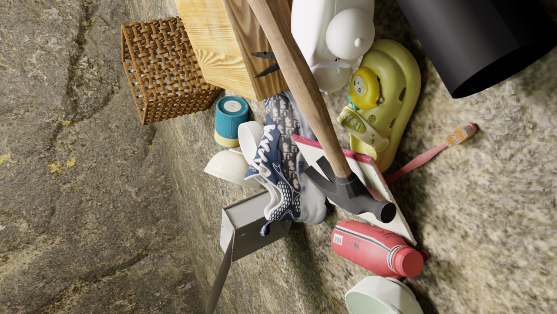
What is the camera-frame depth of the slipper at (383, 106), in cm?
50.4
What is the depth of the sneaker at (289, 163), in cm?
73.1
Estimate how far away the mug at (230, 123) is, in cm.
100.6
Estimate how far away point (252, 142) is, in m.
0.89
